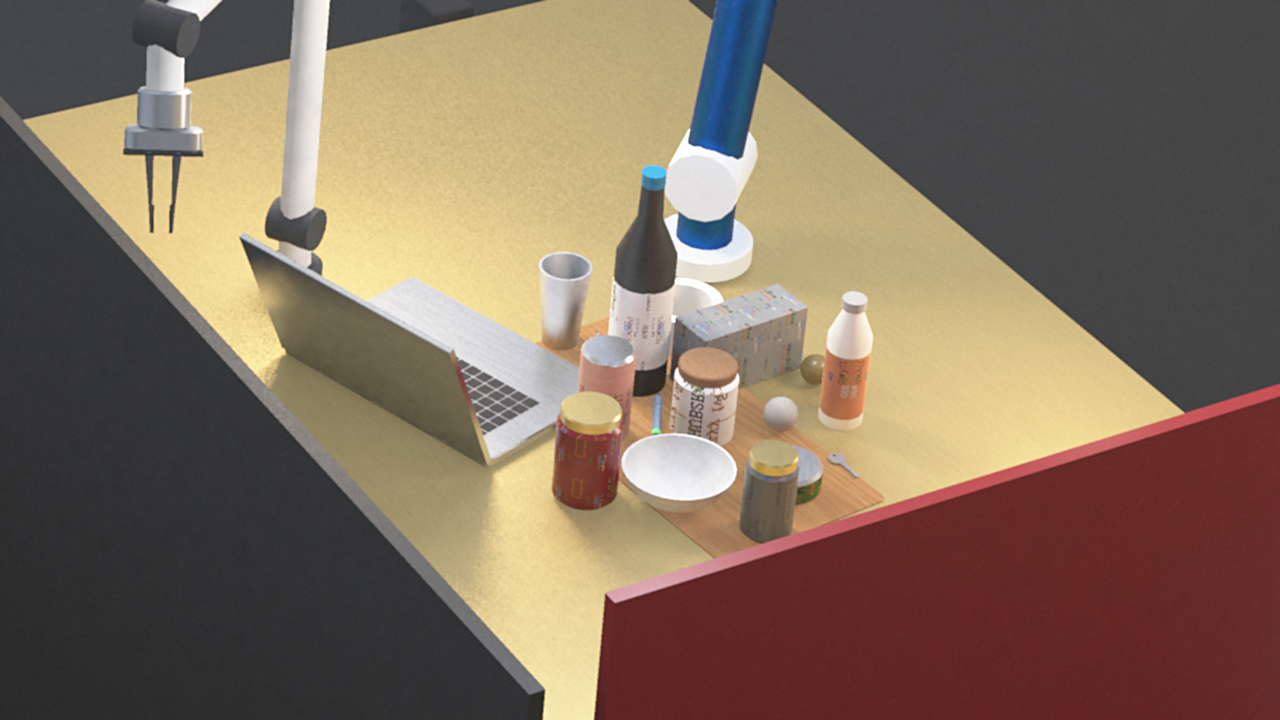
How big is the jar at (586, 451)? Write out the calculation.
True span ~ 13.9 cm
Opposite edges: (582, 509), (592, 392)
Span in pixels = sqrt((592 - 582)**2 + (509 - 392)**2) = 117 px
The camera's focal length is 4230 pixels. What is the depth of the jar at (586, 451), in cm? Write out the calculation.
Depth = focal length * true span / span in pixels = 4230 * 13.9 / 117 = 502.5 cm
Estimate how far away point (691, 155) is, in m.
5.350
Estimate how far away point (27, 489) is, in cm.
556.4
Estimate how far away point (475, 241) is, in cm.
548.0
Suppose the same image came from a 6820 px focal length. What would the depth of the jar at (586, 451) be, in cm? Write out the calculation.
Depth = focal length * true span / span in pixels = 6820 * 13.9 / 117 = 810.2 cm
